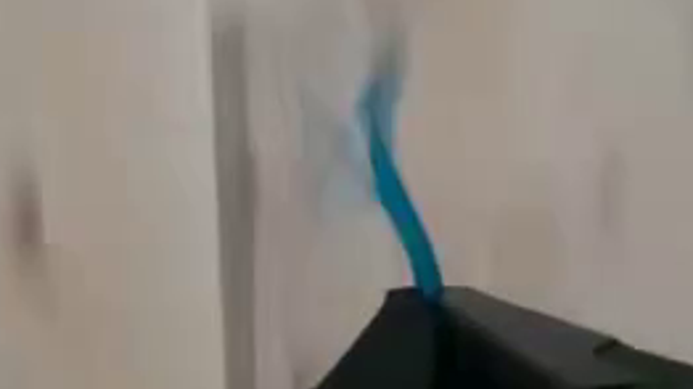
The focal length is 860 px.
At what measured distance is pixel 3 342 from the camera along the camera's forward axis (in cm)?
21.5

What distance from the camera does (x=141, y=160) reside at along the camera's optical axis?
225 millimetres

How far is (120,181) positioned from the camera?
224 millimetres

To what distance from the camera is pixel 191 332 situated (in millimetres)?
215

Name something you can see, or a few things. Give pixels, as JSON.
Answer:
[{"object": "thin blue rubber band", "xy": [395, 202]}]

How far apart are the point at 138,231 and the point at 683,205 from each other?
140mm

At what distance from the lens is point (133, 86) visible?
230mm

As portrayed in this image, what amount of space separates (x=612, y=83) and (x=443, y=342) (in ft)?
0.518

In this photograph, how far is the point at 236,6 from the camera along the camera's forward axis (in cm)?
23.5

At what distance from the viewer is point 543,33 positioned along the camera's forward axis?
0.760ft

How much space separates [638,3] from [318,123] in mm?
93

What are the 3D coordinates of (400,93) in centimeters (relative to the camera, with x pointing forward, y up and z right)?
(22.8, 2.7, 1.4)

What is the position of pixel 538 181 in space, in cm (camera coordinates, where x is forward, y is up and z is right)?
(22.3, 0.3, 5.0)

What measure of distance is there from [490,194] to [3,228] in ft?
0.414

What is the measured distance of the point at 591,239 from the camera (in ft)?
0.720
